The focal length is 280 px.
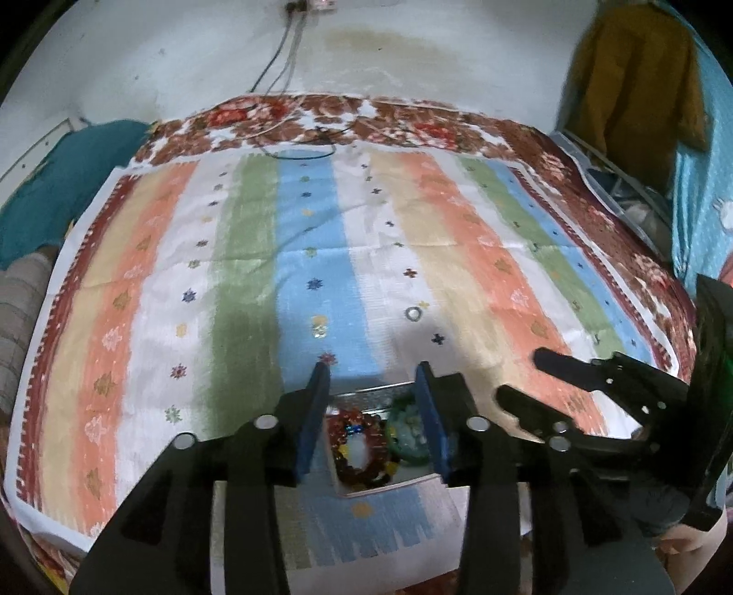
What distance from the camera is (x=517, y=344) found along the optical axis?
1.225 ft

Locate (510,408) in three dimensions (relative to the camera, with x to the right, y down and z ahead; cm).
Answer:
(8.2, 6.3, 14.3)

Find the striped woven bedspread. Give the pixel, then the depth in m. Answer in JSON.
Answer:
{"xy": [257, 256], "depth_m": 0.405}

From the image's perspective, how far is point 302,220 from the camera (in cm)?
46.9

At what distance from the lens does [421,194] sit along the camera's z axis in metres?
0.58

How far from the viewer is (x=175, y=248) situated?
0.39 metres

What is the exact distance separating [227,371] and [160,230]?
0.34 m

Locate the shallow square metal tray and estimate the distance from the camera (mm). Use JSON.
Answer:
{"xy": [368, 394], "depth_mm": 254}

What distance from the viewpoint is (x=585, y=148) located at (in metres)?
0.85

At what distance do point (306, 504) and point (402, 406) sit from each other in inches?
5.79

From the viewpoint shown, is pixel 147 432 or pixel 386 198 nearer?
pixel 147 432

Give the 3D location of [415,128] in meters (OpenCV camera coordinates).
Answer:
(0.143, -0.568, 0.788)

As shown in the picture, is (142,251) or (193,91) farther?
(193,91)

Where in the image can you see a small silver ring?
(413, 314)

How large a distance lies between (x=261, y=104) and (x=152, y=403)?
93.3cm

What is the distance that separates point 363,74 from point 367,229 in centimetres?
72.0

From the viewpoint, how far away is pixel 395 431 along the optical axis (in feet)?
0.91

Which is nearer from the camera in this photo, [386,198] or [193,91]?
[386,198]

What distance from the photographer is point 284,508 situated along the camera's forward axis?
205 mm

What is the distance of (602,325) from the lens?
42.7 centimetres
